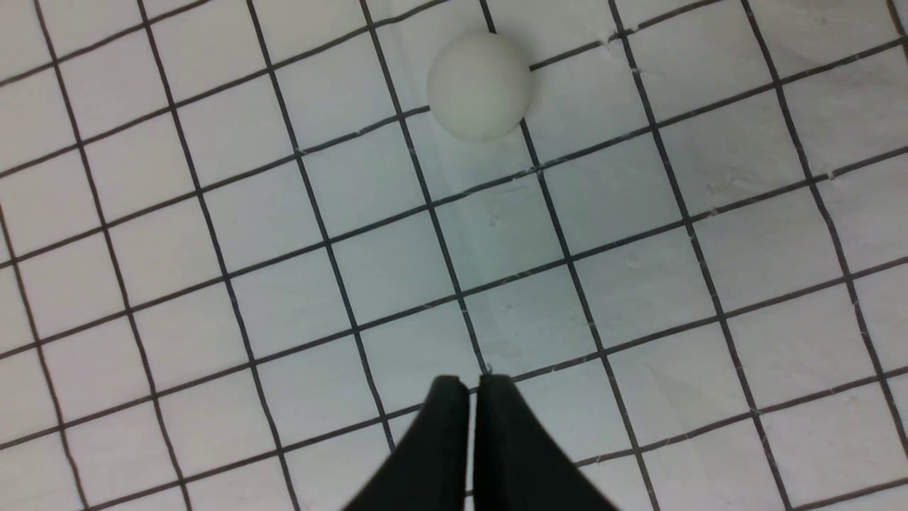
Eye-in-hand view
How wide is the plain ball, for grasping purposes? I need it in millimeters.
40 mm
